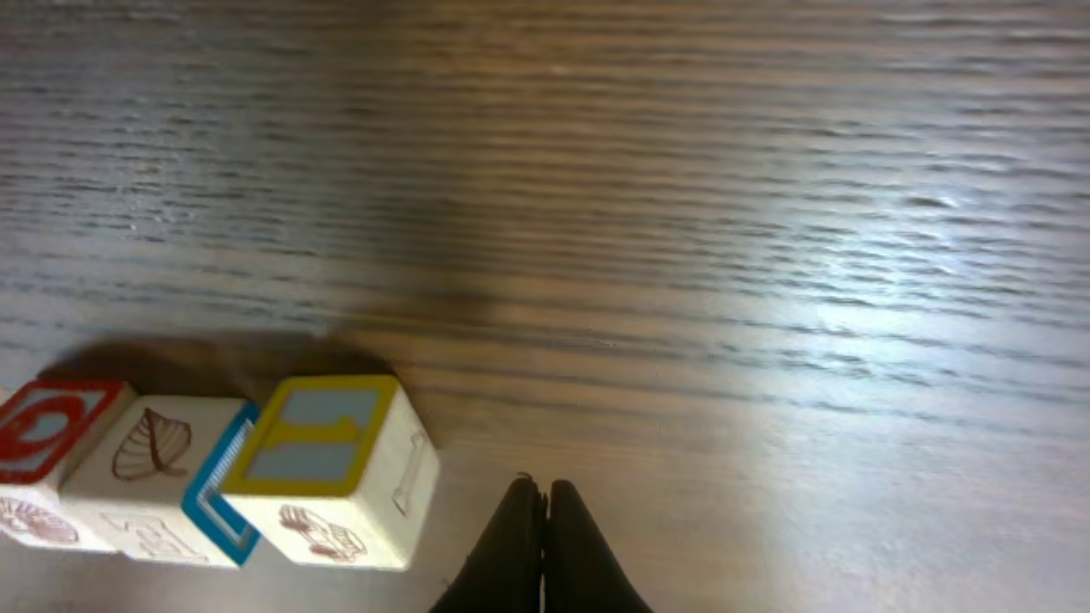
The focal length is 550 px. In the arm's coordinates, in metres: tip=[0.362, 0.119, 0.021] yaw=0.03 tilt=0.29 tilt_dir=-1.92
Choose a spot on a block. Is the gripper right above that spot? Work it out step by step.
Block: pixel (334, 470)
Where the gripper would land: (555, 379)
Gap right in the image ~ -0.040 m
Gap up in the image ~ -0.006 m
Image right, in the arm's axes = (cos(yaw), sin(yaw)) = (cos(0.03), sin(0.03)) = (1.000, 0.030)
Image up, in the arm's axes = (-sin(yaw), cos(yaw)) = (-0.030, 1.000)
Move = gap right * image right + gap up * image up = -0.040 * (1.000, 0.030) + (-0.006) * (-0.030, 1.000) = (-0.040, -0.007) m
Target = tip + move = (0.362, 0.119) + (-0.040, -0.007) = (0.322, 0.112) m
Distance to move = sqrt((-0.040)**2 + (-0.007)**2) = 0.041 m
Lined up (within 0.02 m)? 0.041 >= 0.02, so no
